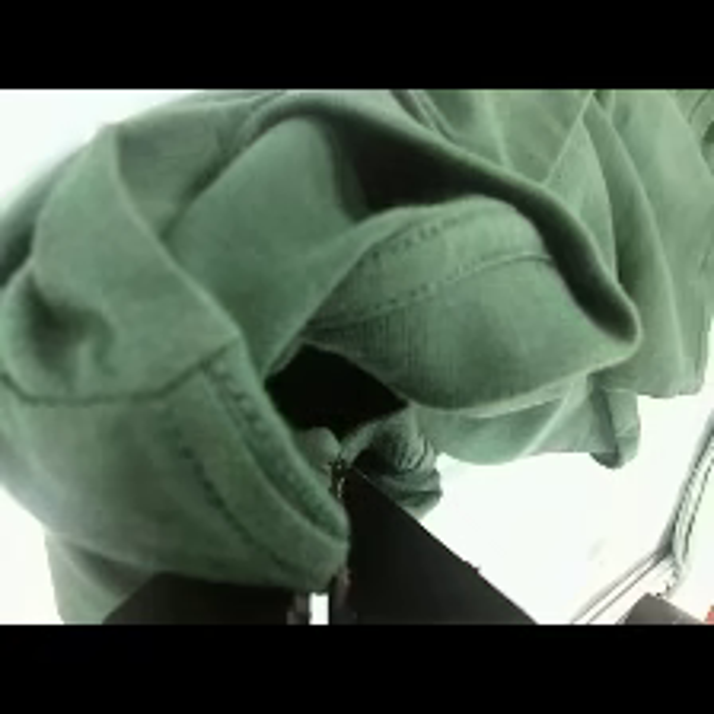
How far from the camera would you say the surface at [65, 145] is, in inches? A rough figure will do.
Somewhere near 6 inches.
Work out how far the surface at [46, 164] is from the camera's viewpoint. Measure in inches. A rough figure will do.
I'd estimate 6 inches.
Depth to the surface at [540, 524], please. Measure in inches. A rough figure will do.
I'd estimate 17 inches.
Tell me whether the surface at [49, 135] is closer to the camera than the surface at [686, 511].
Yes.
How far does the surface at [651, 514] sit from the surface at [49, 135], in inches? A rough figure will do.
approx 22 inches
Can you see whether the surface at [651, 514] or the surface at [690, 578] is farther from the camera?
The surface at [690, 578], I'd say.
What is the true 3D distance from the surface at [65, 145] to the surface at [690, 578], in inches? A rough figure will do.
Around 31 inches.
